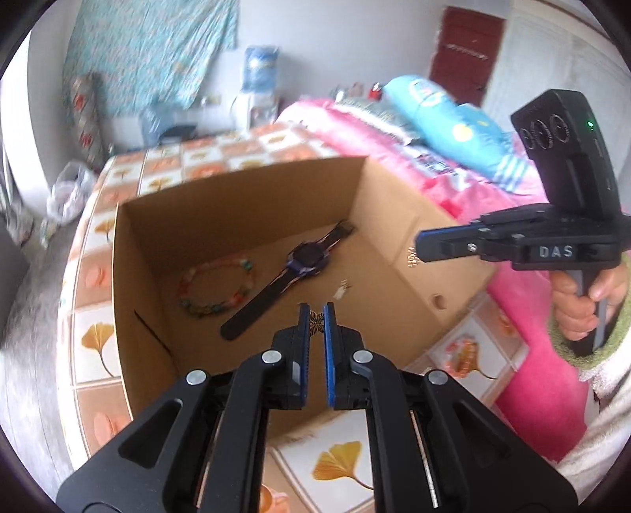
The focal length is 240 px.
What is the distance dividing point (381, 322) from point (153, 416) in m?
0.25

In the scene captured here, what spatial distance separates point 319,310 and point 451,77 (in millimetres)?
3185

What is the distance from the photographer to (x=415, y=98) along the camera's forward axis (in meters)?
0.61

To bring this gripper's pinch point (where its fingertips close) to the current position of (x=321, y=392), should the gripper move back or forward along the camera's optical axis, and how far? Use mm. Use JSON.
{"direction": "forward", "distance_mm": 67}

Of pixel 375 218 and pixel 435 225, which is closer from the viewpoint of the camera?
pixel 435 225

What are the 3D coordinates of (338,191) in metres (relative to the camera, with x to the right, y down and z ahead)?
(0.030, -0.081, 0.322)

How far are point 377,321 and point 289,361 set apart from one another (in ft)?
0.67

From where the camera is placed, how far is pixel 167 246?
0.752ft

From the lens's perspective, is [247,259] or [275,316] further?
[247,259]

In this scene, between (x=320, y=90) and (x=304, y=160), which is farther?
(x=320, y=90)

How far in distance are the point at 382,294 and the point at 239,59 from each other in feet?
6.54

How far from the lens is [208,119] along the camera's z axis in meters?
1.60

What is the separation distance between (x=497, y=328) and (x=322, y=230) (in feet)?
0.98

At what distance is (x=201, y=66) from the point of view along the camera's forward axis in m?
1.24

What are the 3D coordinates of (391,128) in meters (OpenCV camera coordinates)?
(0.202, -0.333, 0.579)

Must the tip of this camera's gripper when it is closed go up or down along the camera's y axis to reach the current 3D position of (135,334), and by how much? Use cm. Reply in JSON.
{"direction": "down", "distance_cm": 2.2}

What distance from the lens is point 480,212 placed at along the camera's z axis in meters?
0.42

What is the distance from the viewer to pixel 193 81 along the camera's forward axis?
129.9cm

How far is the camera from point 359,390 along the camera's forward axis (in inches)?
2.57

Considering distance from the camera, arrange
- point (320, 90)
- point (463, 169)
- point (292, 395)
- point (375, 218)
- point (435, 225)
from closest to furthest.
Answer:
1. point (292, 395)
2. point (435, 225)
3. point (375, 218)
4. point (463, 169)
5. point (320, 90)

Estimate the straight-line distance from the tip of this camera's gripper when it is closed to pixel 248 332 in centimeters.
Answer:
12.8

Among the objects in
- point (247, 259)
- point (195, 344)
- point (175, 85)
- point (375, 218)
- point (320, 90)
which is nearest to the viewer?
point (195, 344)

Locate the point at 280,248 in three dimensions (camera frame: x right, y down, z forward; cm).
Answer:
(-4.8, -0.3, 31.4)

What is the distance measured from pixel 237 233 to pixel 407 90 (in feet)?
2.36

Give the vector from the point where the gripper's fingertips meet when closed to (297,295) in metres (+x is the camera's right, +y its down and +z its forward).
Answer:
(-0.022, 0.015, 0.138)

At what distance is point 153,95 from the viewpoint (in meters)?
1.20

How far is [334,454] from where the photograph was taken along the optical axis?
0.16 meters
